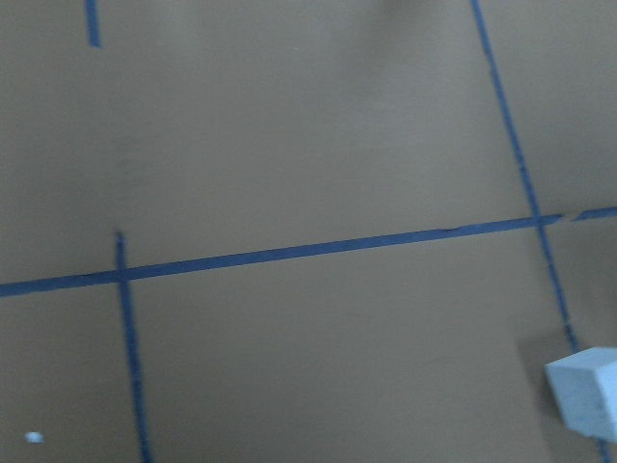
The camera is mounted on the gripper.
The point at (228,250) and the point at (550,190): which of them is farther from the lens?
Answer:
point at (550,190)
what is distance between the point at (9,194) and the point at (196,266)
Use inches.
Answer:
6.4
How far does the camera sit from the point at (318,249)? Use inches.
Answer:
16.3
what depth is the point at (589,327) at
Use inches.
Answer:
17.8
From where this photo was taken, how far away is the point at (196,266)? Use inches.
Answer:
15.3
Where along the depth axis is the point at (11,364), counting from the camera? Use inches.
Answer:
13.7
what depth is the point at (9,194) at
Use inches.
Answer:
14.6
